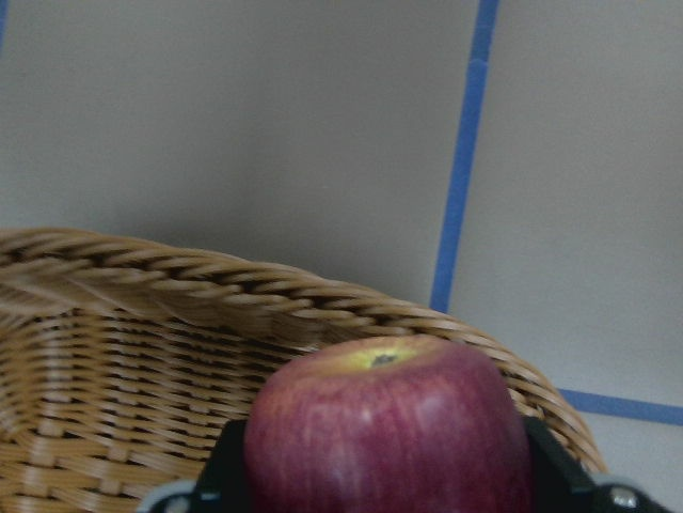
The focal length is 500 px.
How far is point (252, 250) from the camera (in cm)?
24.6
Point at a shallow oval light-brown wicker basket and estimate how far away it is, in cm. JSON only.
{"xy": [117, 322], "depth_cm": 21.9}
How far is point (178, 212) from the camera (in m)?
0.243
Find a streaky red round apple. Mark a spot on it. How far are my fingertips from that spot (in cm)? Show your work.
Where the fingertips would meet: pixel (380, 435), depth ≈ 16.0 cm
Streaky red round apple: pixel (386, 426), depth ≈ 13.0 cm
Forward = object depth - fingertip depth = 13.0 - 16.0 = -3.0 cm
Right of the fingertips ≈ 0.0 cm
Down from the fingertips ≈ -1.3 cm
Straight-line distance = sqrt(forward^2 + right^2 + down^2) = sqrt((-3.0)^2 + 0.0^2 + (-1.3)^2) = 3.3 cm
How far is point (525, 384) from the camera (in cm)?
18.1
